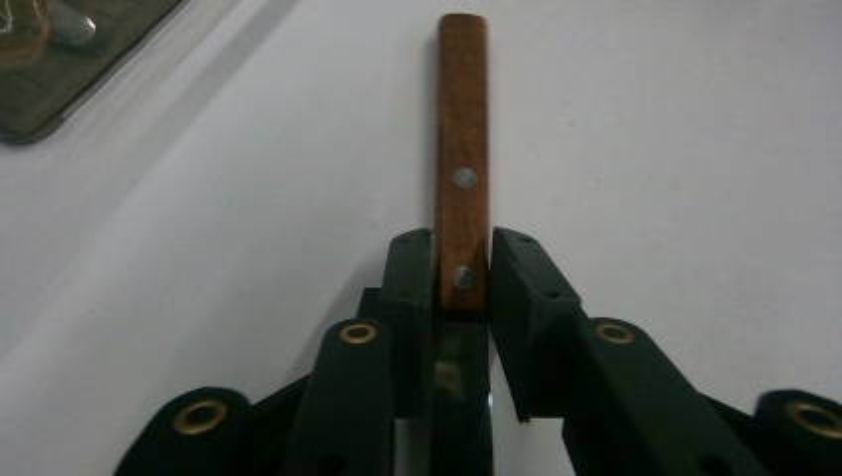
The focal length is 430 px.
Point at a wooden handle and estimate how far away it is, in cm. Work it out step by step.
Location: (463, 84)
Endpoints: (437, 164), (487, 164)
Apparent size = 487 − 437 = 50 px
True size ≈ 1.2 cm
Distance from the camera = focal length × true size ÷ apparent size = 430 × 1.2 ÷ 50 = 10.3 cm
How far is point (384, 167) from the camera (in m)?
0.13
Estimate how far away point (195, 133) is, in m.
0.13
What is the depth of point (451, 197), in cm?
9.8
